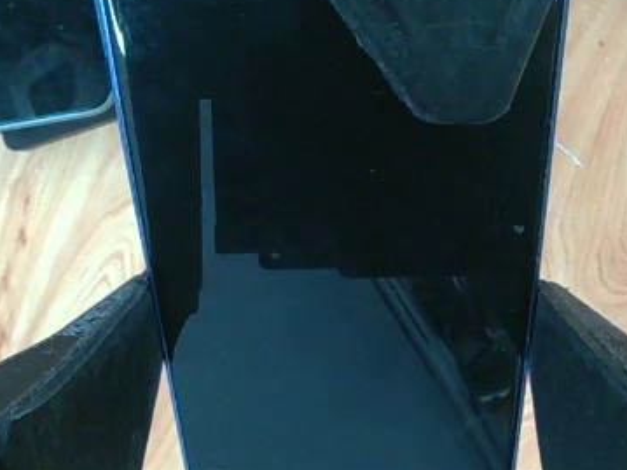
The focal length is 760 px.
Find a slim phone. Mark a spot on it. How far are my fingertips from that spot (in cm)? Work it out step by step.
Where the fingertips would meet: pixel (348, 293), depth: about 14.9 cm
Slim phone: pixel (353, 250), depth: about 13.2 cm
Ahead = object depth - fingertip depth = 13.2 - 14.9 = -1.7 cm
Right of the fingertips: about 0.1 cm
Down from the fingertips: about -0.9 cm
Straight-line distance = sqrt(ahead^2 + right^2 + down^2) = sqrt((-1.7)^2 + 0.1^2 + (-0.9)^2) = 1.9 cm
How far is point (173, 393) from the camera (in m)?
0.15
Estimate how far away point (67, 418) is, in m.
0.09
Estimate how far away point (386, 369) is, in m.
0.14
